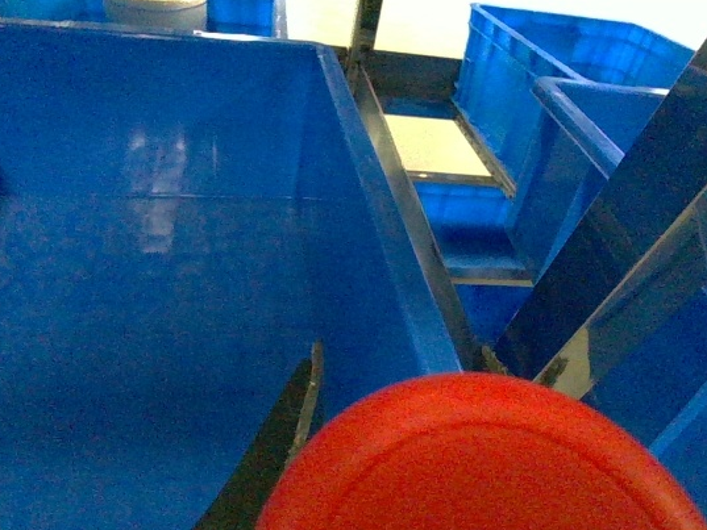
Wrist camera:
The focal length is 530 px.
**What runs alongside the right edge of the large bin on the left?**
A metal frame bar

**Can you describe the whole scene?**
A large, smooth blue bin fills the left side, with more blue bins on the right beyond some metal bars. A rounded red object sits at the bottom of the view, next to a dark, narrow piece that looks like part of a gripper. Pale surfaces show through the gaps in the background.

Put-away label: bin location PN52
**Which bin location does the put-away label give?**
PN52

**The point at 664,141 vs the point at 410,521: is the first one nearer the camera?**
no

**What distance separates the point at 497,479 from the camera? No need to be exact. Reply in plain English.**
Looks like 6 centimeters.

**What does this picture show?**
It shows a close view of blue plastic bins beside metal framing, with a rounded red object in the foreground.

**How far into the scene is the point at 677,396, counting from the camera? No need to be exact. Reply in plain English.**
The depth is 33 centimeters.

